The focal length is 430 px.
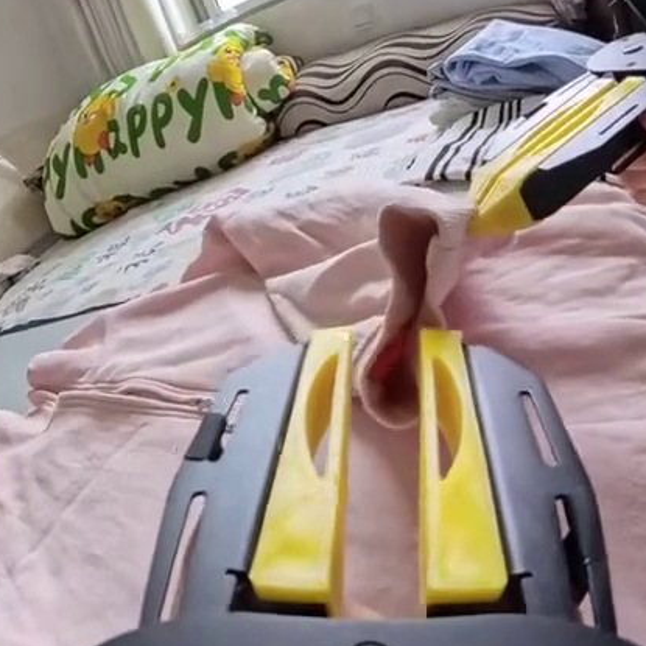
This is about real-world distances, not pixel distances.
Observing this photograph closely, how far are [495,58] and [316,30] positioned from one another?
122.6 centimetres

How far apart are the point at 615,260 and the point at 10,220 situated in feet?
8.011

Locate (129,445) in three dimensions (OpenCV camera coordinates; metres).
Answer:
(-0.176, 0.109, 0.368)

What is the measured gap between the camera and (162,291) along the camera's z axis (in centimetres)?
58.0

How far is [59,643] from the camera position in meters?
0.217

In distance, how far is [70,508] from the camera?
1.098 feet

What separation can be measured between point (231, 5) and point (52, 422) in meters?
2.295

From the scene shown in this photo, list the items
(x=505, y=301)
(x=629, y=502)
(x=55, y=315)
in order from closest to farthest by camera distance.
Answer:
1. (x=629, y=502)
2. (x=505, y=301)
3. (x=55, y=315)

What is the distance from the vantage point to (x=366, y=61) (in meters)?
1.417

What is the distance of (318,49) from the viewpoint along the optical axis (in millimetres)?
1691

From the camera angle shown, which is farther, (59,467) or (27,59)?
(27,59)

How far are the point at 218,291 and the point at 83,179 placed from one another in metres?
1.460

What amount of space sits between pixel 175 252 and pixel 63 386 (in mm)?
443

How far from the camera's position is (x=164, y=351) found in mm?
464

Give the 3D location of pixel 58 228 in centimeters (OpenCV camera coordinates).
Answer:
(-115.6, -40.0, 169.1)

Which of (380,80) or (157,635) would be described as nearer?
(157,635)

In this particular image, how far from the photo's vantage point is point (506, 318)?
0.985 feet

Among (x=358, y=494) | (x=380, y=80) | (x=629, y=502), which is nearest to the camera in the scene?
(x=629, y=502)

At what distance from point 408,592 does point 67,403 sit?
16.74 inches

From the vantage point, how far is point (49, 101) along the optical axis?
2038 millimetres

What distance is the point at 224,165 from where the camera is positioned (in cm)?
156.1

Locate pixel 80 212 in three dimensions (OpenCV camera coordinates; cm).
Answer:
(-103.3, -45.4, 166.7)
